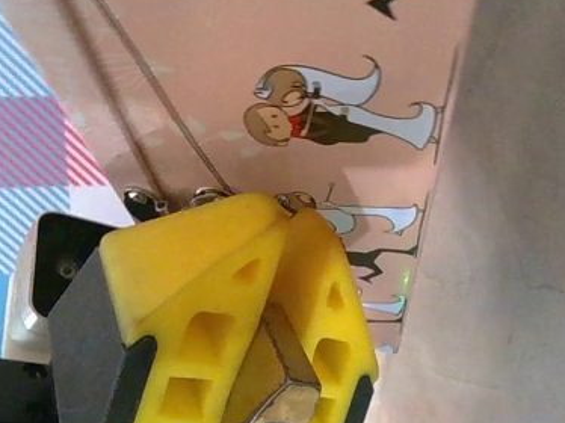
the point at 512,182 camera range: 24.8 cm
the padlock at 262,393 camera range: 10.7 cm
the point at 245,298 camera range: 11.3 cm
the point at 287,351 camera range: 11.1 cm
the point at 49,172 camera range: 59.4 cm
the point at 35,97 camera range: 58.7 cm
